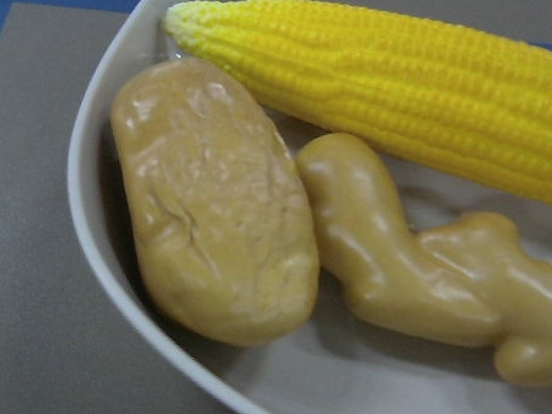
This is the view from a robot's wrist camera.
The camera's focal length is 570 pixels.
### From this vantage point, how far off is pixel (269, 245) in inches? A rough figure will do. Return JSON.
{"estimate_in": 6}

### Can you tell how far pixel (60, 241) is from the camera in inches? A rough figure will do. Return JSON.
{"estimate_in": 8}

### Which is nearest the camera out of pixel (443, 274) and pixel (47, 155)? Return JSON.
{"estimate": "pixel (443, 274)"}

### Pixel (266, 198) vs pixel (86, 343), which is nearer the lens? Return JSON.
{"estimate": "pixel (266, 198)"}

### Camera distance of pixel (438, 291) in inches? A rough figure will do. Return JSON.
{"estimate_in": 7}

